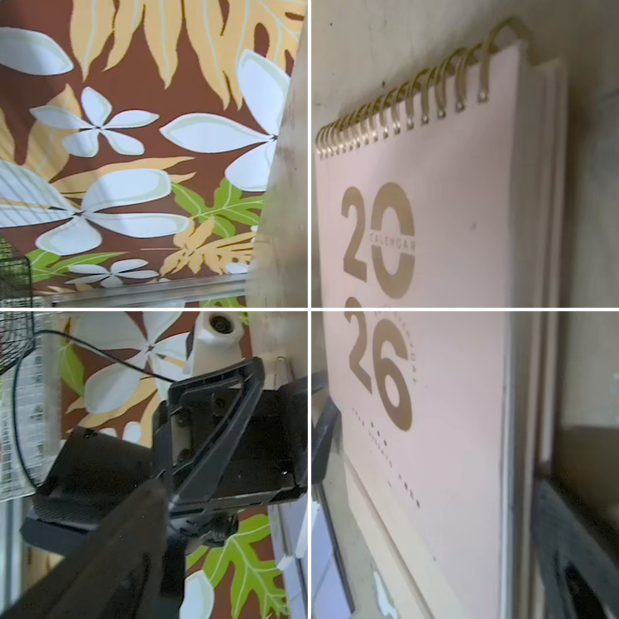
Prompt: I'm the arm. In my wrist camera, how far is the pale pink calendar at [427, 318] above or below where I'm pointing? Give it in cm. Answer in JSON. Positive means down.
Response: {"down_cm": -2.0}

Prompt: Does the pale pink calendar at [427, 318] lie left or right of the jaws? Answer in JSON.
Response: {"value": "right"}

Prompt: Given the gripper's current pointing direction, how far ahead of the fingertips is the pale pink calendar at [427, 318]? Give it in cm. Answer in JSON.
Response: {"value_cm": 4.4}

